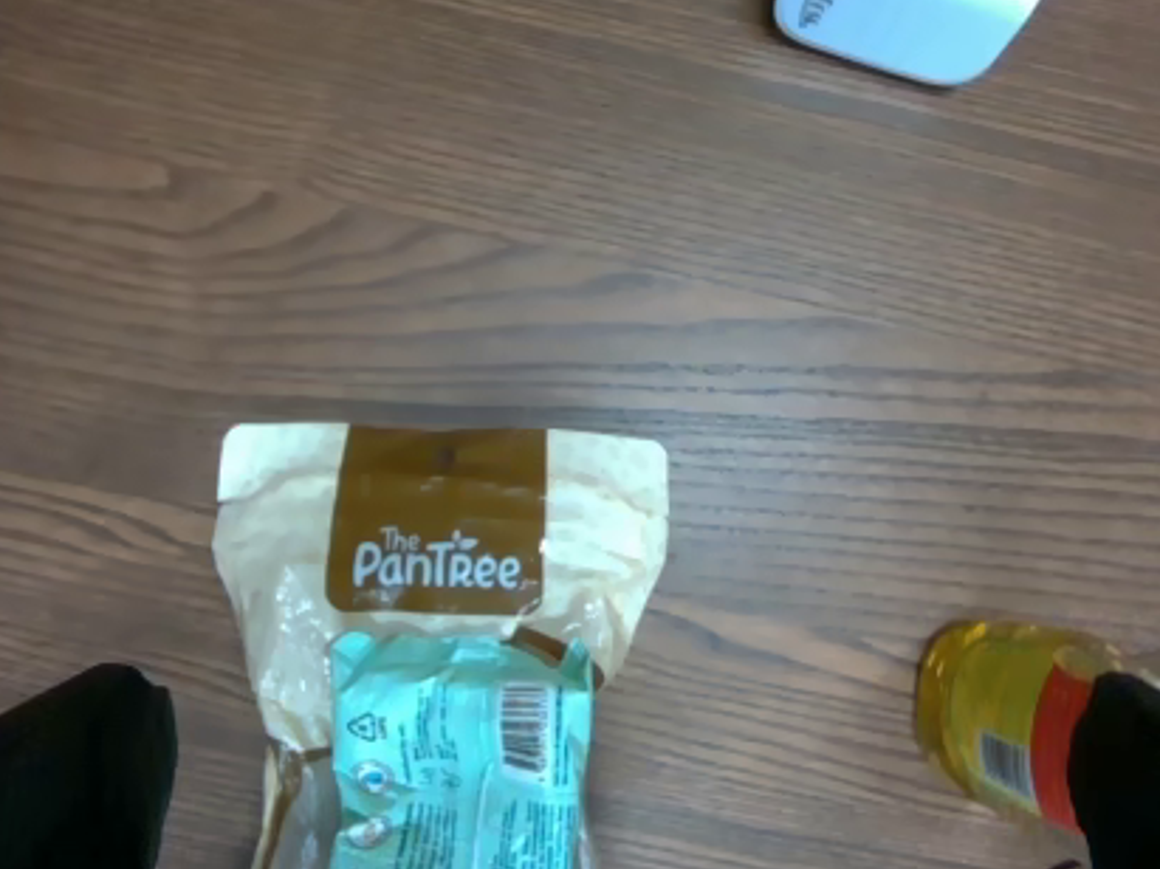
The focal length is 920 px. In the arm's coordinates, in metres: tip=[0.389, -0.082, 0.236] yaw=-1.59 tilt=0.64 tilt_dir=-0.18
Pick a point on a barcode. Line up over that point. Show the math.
Barcode: pixel (523, 695)
Spot straight below the gripper: (527, 610)
Gap right in the picture ≈ -0.002 m
Gap up in the picture ≈ -0.023 m
Picture right, in the arm's axes = (cos(yaw), sin(yaw)) = (cos(-1.59), sin(-1.59)) = (-0.019, -1.000)
Picture up, in the arm's axes = (-sin(yaw), cos(yaw)) = (1.000, -0.019)
Move = gap right × picture right + gap up × picture up = -0.002 × (-0.019, -1.000) + (-0.023) × (1.000, -0.019) = (-0.023, 0.002) m
Goal = tip + move = (0.389, -0.082) + (-0.023, 0.002) = (0.366, -0.080) m
Length of the move = √((-0.023)² + 0.002²) = 0.023 m
Lined up to begin with (within 0.02 m)? 0.023 ≥ 0.02, so no
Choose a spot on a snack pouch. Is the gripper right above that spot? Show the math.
Snack pouch: pixel (441, 554)
Spot straight below the gripper: (527, 610)
Gap right in the picture ≈ -0.028 m
Gap up in the picture ≈ 0.017 m
Picture right, in the arm's axes = (cos(yaw), sin(yaw)) = (cos(-1.59), sin(-1.59)) = (-0.019, -1.000)
Picture up, in the arm's axes = (-sin(yaw), cos(yaw)) = (1.000, -0.019)
Move = gap right × picture right + gap up × picture up = -0.028 × (-0.019, -1.000) + 0.017 × (1.000, -0.019) = (0.018, 0.028) m
Goal = tip + move = (0.389, -0.082) + (0.018, 0.028) = (0.407, -0.054) m
Length of the move = √(0.018² + 0.028²) = 0.033 m
Lined up (within 0.02 m)? 0.033 ≥ 0.02, so no
